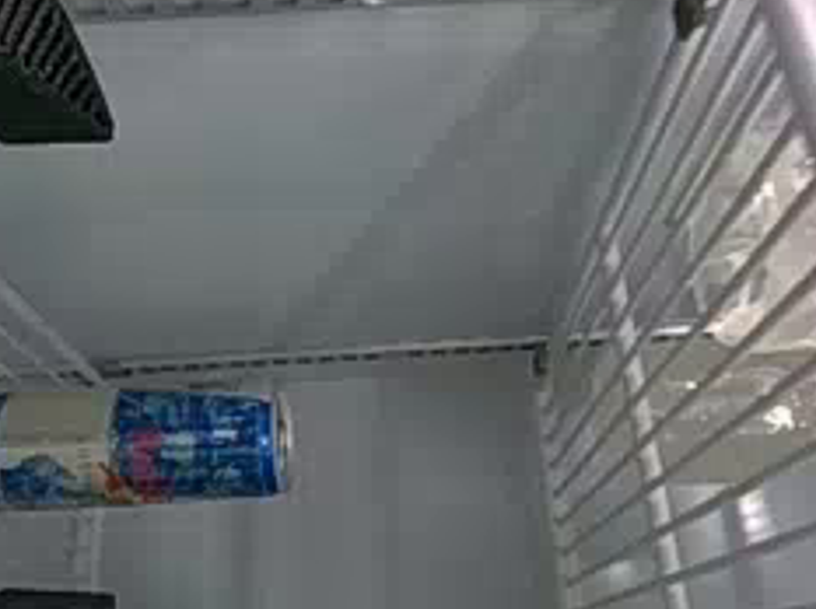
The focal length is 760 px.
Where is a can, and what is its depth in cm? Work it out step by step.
Location: (71, 449)
Opposite edges: (127, 389), (131, 501)
Size in pixels = sqrt((131 - 127)**2 + (501 - 389)**2) = 112 px
Physical size ~ 4.7 cm
Distance = focal length * physical size / size in pixels = 760 * 4.7 / 112 = 31.9 cm
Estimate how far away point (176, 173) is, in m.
0.299
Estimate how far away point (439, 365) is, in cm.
49.7
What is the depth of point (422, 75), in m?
0.258
